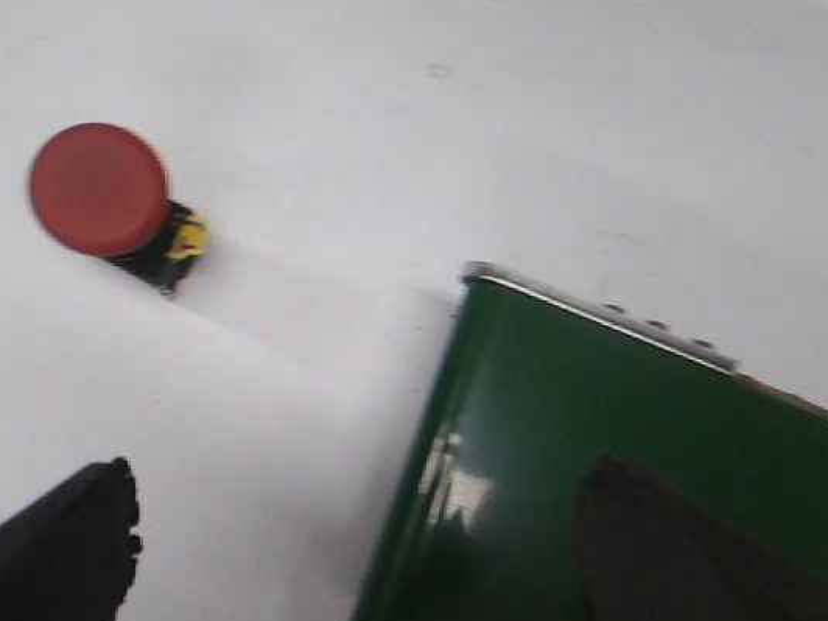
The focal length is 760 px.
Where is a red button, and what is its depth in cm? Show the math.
Location: (98, 179)
Opposite edges: (30, 189), (167, 189)
Size in pixels = 167 - 30 = 137 px
True size ~ 3.7 cm
Depth = focal length * true size / size in pixels = 760 * 3.7 / 137 = 20.5 cm
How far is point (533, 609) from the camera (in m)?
0.214
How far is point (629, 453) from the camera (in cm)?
22.2
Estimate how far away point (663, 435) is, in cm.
22.3
